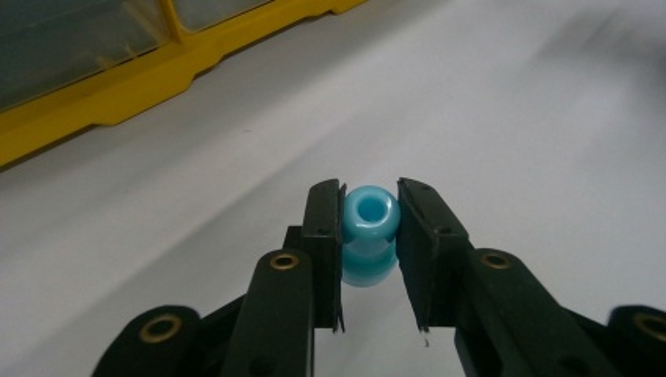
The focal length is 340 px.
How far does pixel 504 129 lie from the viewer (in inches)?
8.73

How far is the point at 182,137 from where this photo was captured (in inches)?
7.79

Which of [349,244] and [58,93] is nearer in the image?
[349,244]

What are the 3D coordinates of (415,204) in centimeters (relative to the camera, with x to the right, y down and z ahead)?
(2.1, 0.4, 8.7)

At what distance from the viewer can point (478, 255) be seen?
0.236ft

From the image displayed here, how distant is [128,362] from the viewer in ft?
0.167

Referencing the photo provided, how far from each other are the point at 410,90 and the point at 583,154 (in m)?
0.117

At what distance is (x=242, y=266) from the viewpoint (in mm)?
159

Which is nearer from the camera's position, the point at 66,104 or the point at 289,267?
the point at 289,267

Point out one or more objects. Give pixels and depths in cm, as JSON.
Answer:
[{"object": "small blue bead", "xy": [369, 228], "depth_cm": 8.5}]

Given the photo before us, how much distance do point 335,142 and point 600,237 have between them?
6.09 inches

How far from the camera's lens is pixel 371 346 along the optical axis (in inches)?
5.68

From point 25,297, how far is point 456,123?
0.792 ft

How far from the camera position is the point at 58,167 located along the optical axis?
180mm

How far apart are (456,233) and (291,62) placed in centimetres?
20.4

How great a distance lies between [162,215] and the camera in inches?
6.68

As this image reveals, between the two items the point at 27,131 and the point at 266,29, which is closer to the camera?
the point at 27,131

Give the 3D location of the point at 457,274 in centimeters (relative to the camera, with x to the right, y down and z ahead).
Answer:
(2.7, 1.8, 7.4)
